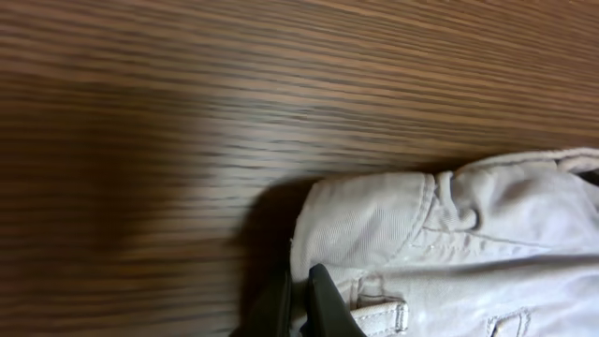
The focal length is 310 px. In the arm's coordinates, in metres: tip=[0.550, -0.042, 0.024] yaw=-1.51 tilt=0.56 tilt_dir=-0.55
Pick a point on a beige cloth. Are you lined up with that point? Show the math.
Beige cloth: pixel (456, 252)
Where the gripper would land: (273, 252)
Gap right in the image ≈ 0.090 m
Gap up in the image ≈ -0.006 m
Image right, in the arm's axes = (cos(yaw), sin(yaw)) = (cos(-1.51), sin(-1.51)) = (0.061, -0.998)
Image up, in the arm's axes = (-sin(yaw), cos(yaw)) = (0.998, 0.061)
Move = gap right × image right + gap up × image up = 0.090 × (0.061, -0.998) + (-0.006) × (0.998, 0.061) = (0.000, -0.090) m
Target = tip + move = (0.550, -0.042) + (0.000, -0.090) = (0.550, -0.132) m
Length of the move = √(0.000² + (-0.090)²) = 0.090 m
Lined up (within 0.02 m)? 0.090 ≥ 0.02, so no
